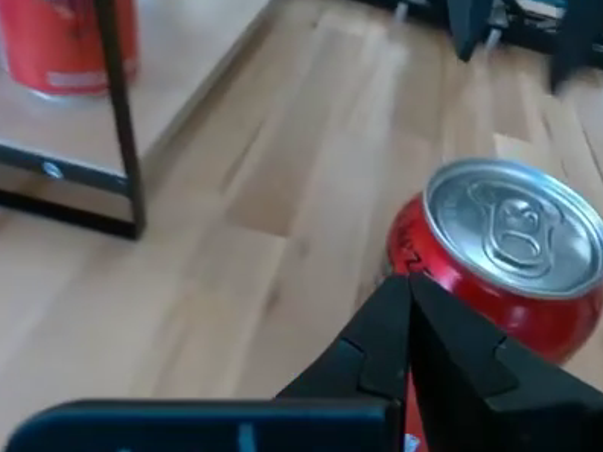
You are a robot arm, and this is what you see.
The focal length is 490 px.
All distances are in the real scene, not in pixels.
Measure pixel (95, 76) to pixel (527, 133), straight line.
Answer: approx. 33.2 cm
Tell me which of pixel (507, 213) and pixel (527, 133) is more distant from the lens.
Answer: pixel (527, 133)
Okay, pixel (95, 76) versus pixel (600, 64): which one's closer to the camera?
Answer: pixel (95, 76)
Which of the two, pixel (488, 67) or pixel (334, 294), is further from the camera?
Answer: pixel (488, 67)
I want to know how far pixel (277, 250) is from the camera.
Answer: approx. 27.6 cm
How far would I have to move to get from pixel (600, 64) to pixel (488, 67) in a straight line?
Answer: approx. 16.3 cm
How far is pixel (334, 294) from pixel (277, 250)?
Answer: approx. 4.1 cm
